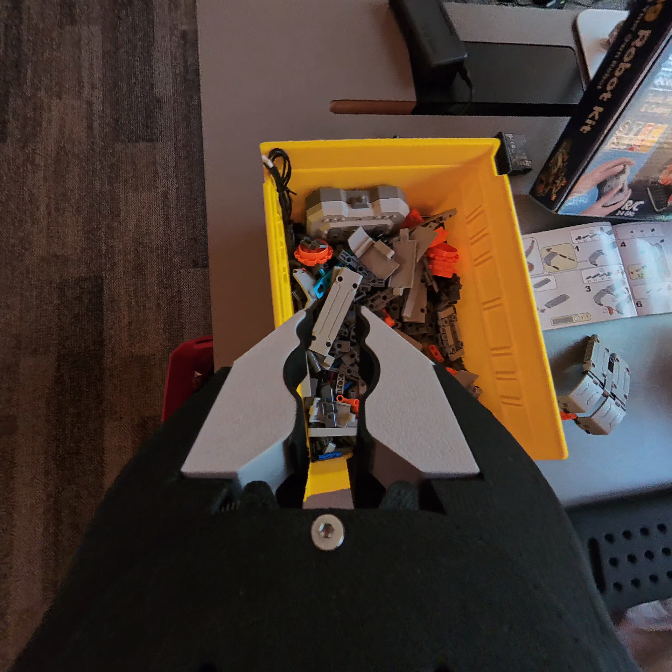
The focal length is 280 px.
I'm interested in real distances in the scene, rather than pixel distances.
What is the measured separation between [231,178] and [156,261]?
2.785ft

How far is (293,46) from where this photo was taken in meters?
0.359

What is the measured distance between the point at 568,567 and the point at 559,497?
14.69 inches

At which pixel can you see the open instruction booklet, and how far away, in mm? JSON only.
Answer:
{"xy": [581, 272], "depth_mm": 348}

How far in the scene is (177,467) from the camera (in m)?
0.065

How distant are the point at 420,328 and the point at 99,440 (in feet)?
3.576

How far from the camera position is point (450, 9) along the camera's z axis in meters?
0.396

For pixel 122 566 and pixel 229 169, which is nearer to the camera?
pixel 122 566

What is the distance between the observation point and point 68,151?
1.015 meters

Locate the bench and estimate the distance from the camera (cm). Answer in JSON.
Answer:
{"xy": [254, 91], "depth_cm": 34.5}

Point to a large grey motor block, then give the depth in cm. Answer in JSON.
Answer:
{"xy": [354, 209], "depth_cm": 27.2}

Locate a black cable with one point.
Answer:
(281, 170)

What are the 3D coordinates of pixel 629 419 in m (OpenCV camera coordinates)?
(0.355, 0.101, 0.342)

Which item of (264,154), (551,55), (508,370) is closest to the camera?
(264,154)

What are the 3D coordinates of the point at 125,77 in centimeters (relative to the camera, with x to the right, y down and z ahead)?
(-80.6, -98.8, 107.7)

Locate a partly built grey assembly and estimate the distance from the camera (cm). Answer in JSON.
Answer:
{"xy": [596, 389], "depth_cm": 30.0}

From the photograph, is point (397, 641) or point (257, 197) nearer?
point (397, 641)

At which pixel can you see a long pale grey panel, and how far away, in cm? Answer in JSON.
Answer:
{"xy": [334, 309], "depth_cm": 28.0}

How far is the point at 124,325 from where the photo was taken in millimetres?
956

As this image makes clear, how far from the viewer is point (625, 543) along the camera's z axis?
298 mm

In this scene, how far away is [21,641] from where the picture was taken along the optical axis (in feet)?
2.656

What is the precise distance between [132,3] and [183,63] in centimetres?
32.5

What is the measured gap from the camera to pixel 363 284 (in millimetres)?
286
